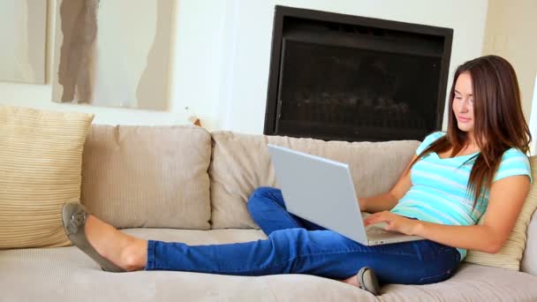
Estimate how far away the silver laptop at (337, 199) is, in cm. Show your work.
Opposite edges: (275, 173), (423, 239)
Real span ≈ 39.6 cm
Span in the image = sqrt((423 - 275)^2 + (239 - 173)^2) = 162 px
Focal length ≈ 590 px
Depth = focal length * real span / span in the image = 590 * 39.6 / 162 = 144.2 cm
